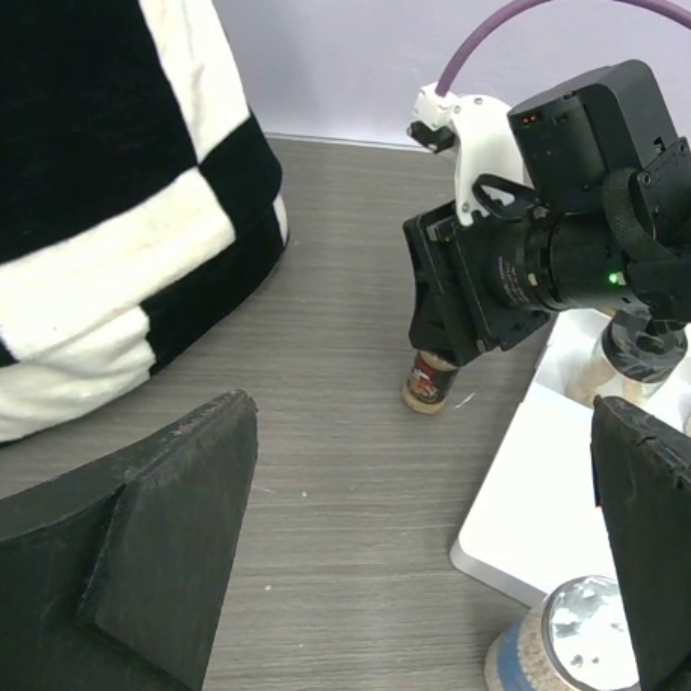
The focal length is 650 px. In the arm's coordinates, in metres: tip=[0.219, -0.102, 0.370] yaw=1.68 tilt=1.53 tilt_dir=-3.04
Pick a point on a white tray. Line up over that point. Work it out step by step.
White tray: pixel (533, 543)
Where the gripper would land: (328, 685)
Error right in the picture ≈ 0.149 m
Error up in the picture ≈ 0.100 m
Picture right, in the arm's axes = (cos(yaw), sin(yaw)) = (cos(1.68), sin(1.68)) = (-0.109, 0.994)
Picture up, in the arm's axes = (-sin(yaw), cos(yaw)) = (-0.994, -0.109)
Move = error right * picture right + error up * picture up = 0.149 * (-0.109, 0.994) + 0.100 * (-0.994, -0.109) = (-0.116, 0.137) m
New position = tip + move = (0.219, -0.102) + (-0.116, 0.137) = (0.103, 0.035) m
Length of the move = sqrt((-0.116)^2 + 0.137^2) = 0.180 m
Already lined up (within 0.02 m)? 0.180 >= 0.02, so no
